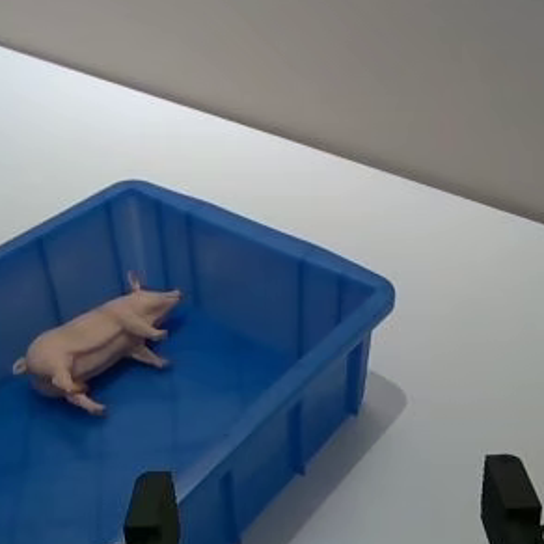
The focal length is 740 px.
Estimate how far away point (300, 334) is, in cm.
38.7
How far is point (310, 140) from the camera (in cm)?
60.6
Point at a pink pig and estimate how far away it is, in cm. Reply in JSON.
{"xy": [69, 354], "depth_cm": 35.8}
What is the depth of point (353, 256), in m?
0.485
